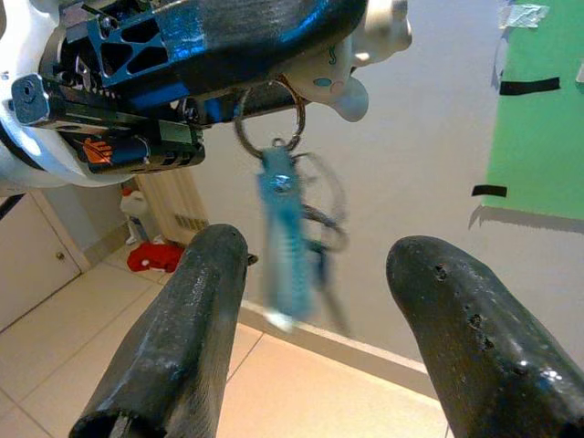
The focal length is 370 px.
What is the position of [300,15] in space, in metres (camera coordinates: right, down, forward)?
(0.002, -0.045, 0.083)

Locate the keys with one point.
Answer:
(289,239)

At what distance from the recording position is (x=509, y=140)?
485 millimetres

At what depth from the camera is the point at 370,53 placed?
0.110 m

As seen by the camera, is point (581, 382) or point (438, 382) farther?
point (438, 382)

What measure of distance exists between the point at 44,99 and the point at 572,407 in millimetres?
125

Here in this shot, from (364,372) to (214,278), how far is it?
0.930 meters

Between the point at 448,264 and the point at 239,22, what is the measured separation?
72 millimetres

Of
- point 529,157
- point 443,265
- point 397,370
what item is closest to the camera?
point 443,265

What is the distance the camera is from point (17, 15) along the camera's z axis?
11.9 cm

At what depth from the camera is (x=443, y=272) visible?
0.251ft

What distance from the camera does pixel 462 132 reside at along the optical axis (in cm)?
51.4

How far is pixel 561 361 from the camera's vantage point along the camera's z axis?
57mm

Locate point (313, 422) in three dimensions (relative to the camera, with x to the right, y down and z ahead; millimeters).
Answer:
(52, 474, 834)

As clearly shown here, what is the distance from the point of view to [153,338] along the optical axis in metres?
0.059

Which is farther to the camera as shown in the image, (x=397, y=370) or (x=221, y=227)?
(x=397, y=370)

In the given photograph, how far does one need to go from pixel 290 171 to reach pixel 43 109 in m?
0.077

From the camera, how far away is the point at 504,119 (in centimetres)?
47.6
